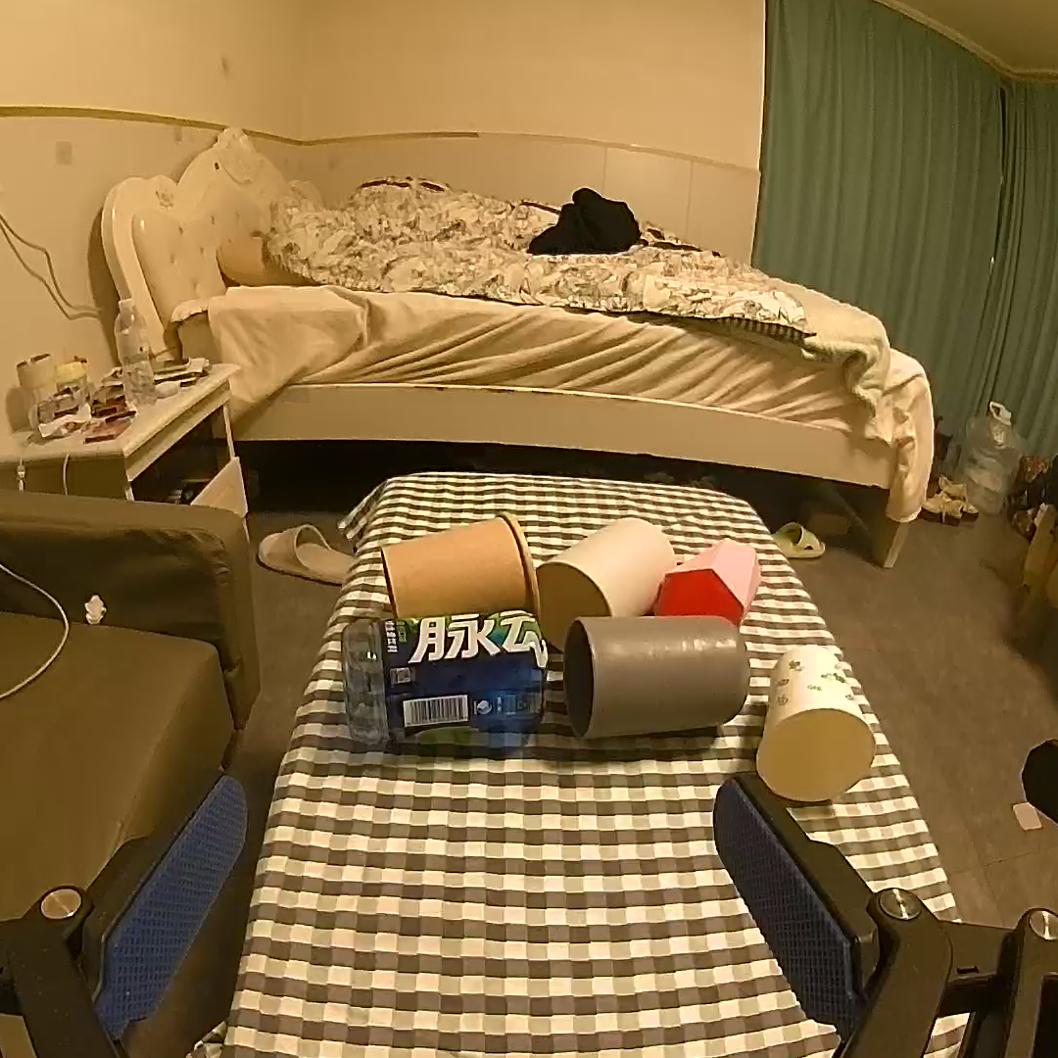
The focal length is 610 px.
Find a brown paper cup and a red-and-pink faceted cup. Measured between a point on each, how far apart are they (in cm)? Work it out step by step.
Brown paper cup: at (457, 567), depth: about 36.9 cm
Red-and-pink faceted cup: at (707, 582), depth: about 38.6 cm
Gap in the image plane: about 16.7 cm
Depth gap = 38.6 - 36.9 = 1.7 cm
Total distance = sqrt(gap in the image plane^2 + depth gap^2) = sqrt(16.7^2 + 1.7^2) = 16.8 cm
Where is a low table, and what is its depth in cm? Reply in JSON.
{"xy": [502, 920], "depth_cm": 26.0}
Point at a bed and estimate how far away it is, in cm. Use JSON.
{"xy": [551, 332], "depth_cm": 121.0}
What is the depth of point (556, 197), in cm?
217.3
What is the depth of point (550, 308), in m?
1.208
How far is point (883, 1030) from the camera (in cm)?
4.2
